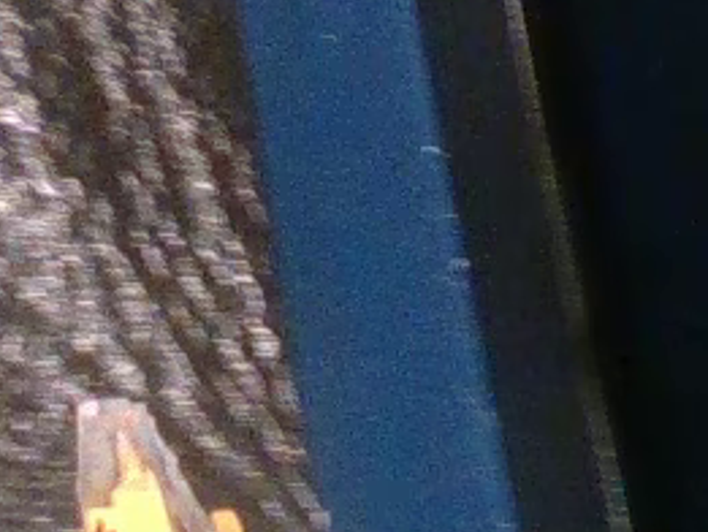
Question: does the camera sit more than 1 m from the point at (x=316, y=42)
(yes/no)
Answer: no

Question: Say how far the point at (x=310, y=525) is from the point at (x=478, y=50). Measure in metres. Tell me briefly.
Answer: roughly 0.144 m

Question: depth check: the point at (x=6, y=126) vs the point at (x=627, y=107), which is farther
Tell me briefly.
Answer: The point at (x=627, y=107) lies farther out.

